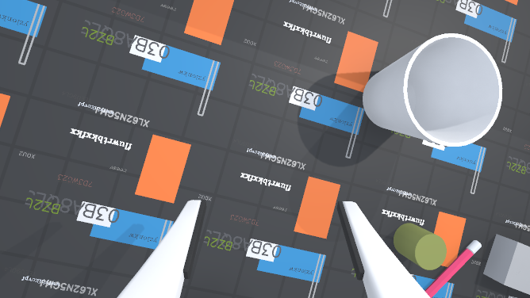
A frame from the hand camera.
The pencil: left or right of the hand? right
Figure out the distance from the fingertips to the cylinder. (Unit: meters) 0.218
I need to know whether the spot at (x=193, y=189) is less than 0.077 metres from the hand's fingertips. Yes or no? no
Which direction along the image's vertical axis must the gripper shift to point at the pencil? down
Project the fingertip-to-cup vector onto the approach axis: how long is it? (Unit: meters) 0.168
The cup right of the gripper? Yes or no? yes
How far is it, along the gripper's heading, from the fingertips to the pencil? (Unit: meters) 0.107
